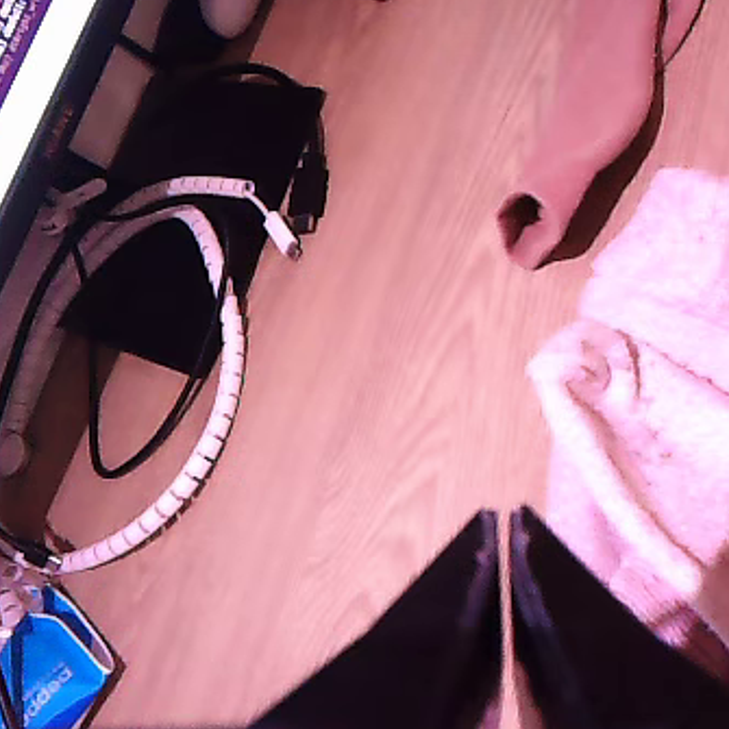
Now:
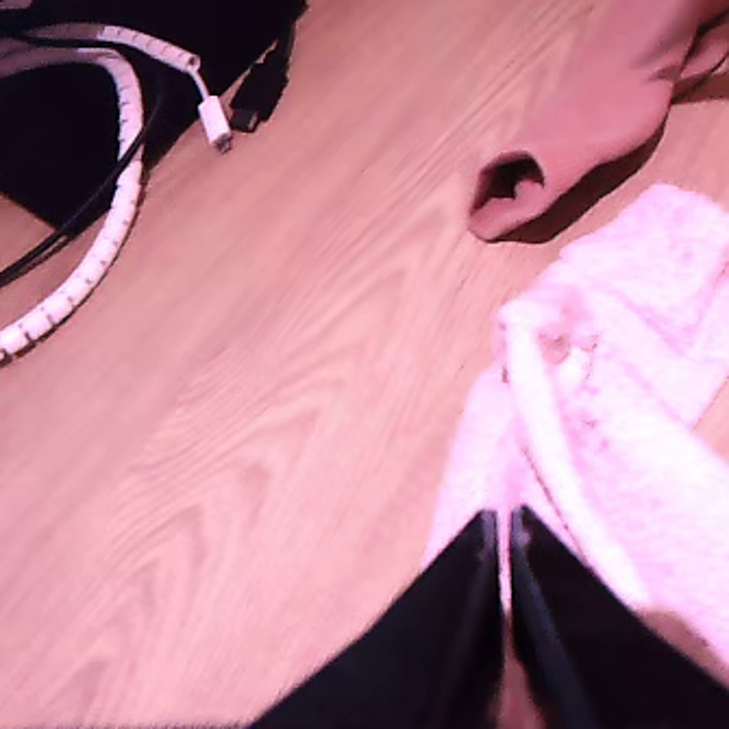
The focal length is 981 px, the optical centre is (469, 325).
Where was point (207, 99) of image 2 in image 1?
[269, 215]
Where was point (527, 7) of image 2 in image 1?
[509, 21]
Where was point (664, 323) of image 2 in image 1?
[701, 308]
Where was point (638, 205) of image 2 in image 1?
[650, 195]
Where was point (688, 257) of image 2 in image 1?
[703, 240]
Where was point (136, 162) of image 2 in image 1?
[229, 296]
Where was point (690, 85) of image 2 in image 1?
[676, 46]
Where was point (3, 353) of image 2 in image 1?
[181, 500]
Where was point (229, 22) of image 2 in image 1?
[264, 137]
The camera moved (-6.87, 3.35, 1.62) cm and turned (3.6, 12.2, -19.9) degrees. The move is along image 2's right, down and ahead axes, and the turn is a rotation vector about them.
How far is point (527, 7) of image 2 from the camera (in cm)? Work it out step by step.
Same point in image 1: (509, 21)
Lens distortion: small
Corrected for the turn = (509, 21) rotated by (-3.6, -12.2, 19.9) degrees = (394, 81)
Shift in x = 394 − 527 = -133 px
Pixels from centre = 394 − 469 = -75 px
Depth = (focal length × move right − pixels from centre × move ahead) ÷ shift = (981 × (-6.87) − (-75) × 1.62) ÷ (-133) = (-6739.47 − (-121.5)) ÷ (-133) = -6617.97 ÷ (-133) = 49.8 cm
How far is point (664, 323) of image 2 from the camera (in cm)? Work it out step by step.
Same point in image 1: (701, 308)
Lens distortion: small
Corrected for the turn = (701, 308) rotated by (-3.6, -12.2, 19.9) degrees = (474, 411)
Shift in x = 474 − 664 = -190 px
Pixels from centre = 474 − 469 = 5 px
Depth = (focal length × move right − pixels from centre × move ahead) ÷ shift = (981 × (-6.87) − 5 × 1.62) ÷ (-190) = (-6739.47 − 8.1) ÷ (-190) = -6747.57 ÷ (-190) = 35.5 cm
